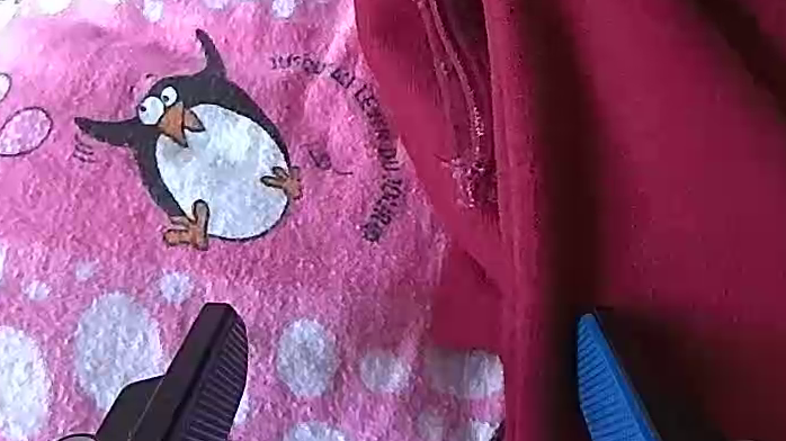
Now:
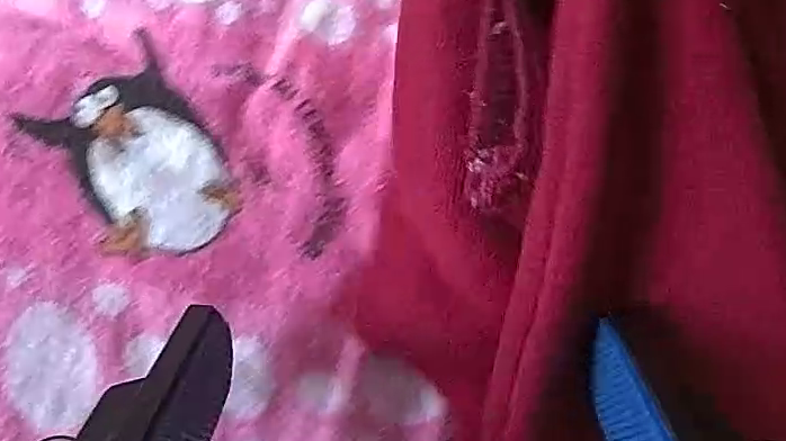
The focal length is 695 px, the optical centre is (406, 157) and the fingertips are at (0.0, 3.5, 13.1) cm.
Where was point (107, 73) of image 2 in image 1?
[168, 73]
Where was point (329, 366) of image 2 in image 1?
[390, 345]
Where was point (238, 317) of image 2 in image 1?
[298, 302]
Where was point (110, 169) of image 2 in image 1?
[173, 165]
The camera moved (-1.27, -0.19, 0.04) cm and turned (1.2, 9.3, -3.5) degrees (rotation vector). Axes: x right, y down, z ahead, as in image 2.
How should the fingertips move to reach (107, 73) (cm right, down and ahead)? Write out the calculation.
In image 1: (168, 73)
Lens distortion: too large to triangulate
Depth ≈ 15.1 cm
Right of the camera ≈ -7.0 cm
Down from the camera ≈ -2.0 cm
From the fingertips = (right, down, depth) - fingertips = (-7.0, -2.0, 15.1) - (0.0, 3.5, 13.1) = (-7.0, -5.5, 2.0) cm
Would the fingertips close on that exact spot? no
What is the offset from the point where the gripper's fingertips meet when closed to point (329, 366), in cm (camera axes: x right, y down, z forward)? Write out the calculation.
In image 1: (390, 345)
Lens distortion: small
Corrected for the turn = (390, 345) rotated by (-1.2, -9.3, 3.5) degrees = (263, 360)
Parallax in x = 263 - 329 = -66 px
Pixels from centre = 263 - 406 = -143 px
Depth = (focal length × move right - pixels from centre × move ahead) / parallax = (695 × (-1.27) - (-143) × 0.04) / (-66) = (-882.65 - (-5.72)) / (-66) = -876.93 / (-66) = 13.3 cm
Right of the camera ≈ -1.5 cm
Down from the camera ≈ 4.2 cm
From the fingertips = (right, down, depth) - fingertips = (-1.5, 4.2, 13.3) - (0.0, 3.5, 13.1) = (-1.5, 0.7, 0.2) cm
Would the fingertips close on that exact spot? yes
